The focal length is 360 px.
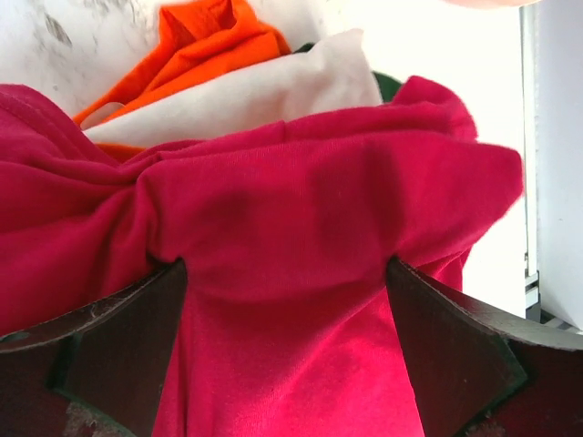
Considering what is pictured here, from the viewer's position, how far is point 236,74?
162 millimetres

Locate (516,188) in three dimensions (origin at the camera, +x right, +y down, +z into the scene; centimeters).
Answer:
(9.6, -1.3, 15.0)

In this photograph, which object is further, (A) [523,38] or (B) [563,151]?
(B) [563,151]

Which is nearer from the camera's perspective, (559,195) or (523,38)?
(523,38)

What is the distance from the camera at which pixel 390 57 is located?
22.1cm

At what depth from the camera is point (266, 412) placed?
5.64 inches

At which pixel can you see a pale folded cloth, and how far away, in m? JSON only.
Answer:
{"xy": [265, 91], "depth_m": 0.166}

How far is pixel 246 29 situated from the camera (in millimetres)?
173

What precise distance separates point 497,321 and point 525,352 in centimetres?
2.1

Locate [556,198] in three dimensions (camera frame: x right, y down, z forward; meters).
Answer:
(0.266, -0.020, 0.352)

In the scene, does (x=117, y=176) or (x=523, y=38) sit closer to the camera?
(x=117, y=176)

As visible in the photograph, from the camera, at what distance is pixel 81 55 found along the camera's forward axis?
16.8 cm

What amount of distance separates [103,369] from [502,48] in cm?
29.8

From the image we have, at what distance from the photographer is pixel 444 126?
0.15 meters

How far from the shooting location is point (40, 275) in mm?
107

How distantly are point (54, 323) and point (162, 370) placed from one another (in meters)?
0.05

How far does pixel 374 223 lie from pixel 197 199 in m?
0.07

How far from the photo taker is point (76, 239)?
0.12m
